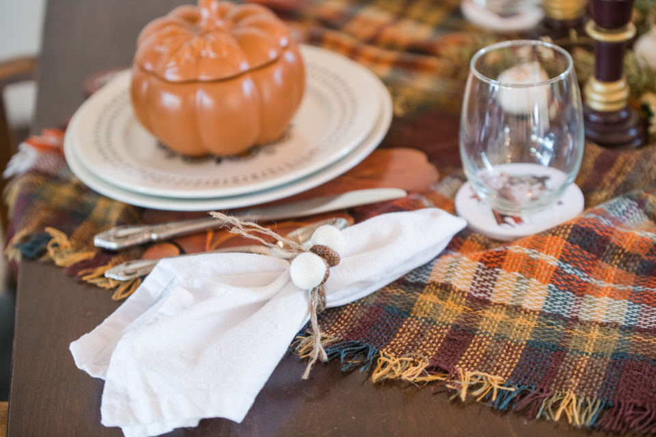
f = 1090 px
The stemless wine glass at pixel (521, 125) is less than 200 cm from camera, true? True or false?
True.
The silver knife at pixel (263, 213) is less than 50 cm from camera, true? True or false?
False.
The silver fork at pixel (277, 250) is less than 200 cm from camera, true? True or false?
True.
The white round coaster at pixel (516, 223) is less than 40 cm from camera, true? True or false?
False.
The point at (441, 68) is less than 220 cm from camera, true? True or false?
True.
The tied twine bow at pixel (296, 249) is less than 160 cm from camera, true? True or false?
True.
